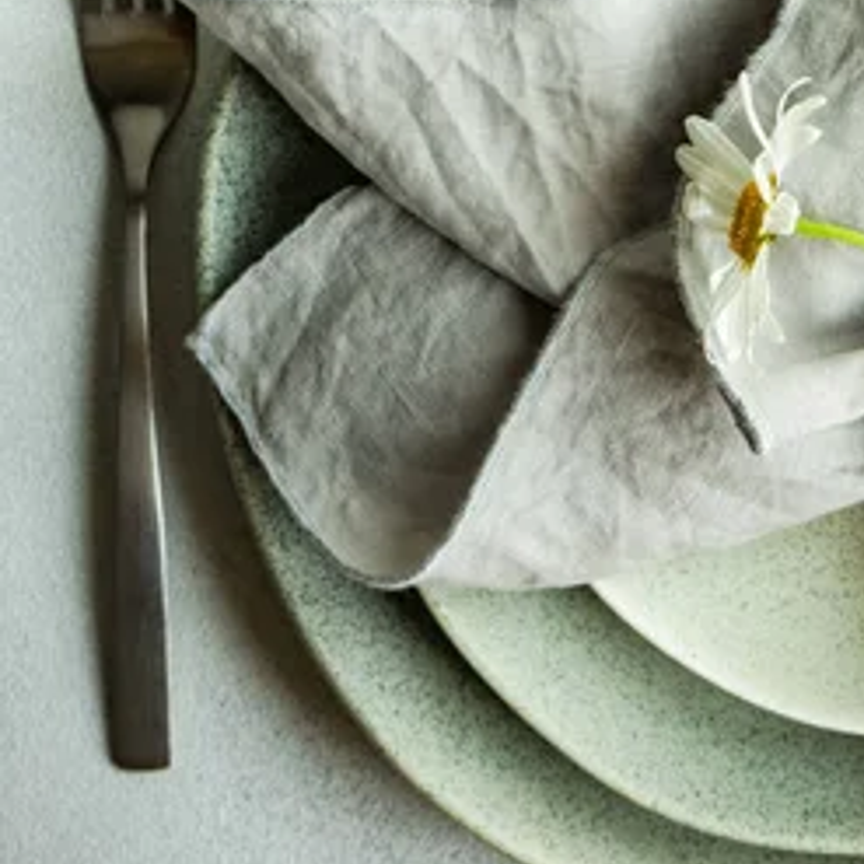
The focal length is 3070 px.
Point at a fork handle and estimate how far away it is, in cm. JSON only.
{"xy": [138, 529], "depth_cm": 68.6}
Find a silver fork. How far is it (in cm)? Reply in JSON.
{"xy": [134, 124], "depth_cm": 68.9}
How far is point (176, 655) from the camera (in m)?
0.699
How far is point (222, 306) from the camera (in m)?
0.657
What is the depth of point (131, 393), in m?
0.685
